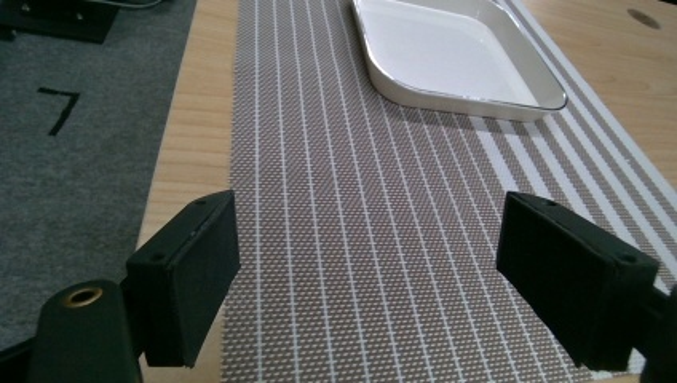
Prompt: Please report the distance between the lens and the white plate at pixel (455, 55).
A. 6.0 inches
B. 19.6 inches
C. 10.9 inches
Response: C.

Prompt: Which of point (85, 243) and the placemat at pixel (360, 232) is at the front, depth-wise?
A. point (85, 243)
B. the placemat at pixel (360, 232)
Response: B.

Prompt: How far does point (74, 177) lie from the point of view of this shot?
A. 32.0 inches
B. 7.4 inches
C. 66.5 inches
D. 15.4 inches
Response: A.

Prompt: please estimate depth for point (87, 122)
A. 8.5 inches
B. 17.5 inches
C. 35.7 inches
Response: C.

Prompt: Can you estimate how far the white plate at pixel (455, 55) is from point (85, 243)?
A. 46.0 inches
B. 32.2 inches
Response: B.

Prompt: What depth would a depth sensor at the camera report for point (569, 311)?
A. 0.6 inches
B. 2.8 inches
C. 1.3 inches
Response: B.

